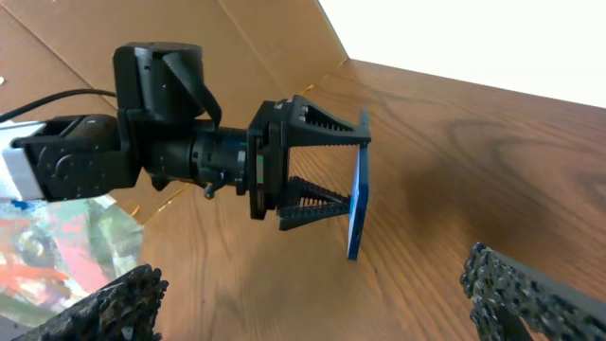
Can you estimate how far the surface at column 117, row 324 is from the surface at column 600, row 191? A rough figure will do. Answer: About 41 centimetres
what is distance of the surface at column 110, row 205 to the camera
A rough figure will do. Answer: About 90 centimetres
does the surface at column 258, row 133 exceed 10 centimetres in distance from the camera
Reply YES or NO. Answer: YES
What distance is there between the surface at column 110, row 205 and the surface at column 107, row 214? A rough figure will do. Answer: About 3 centimetres
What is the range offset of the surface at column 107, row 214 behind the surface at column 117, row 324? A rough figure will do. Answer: About 83 centimetres
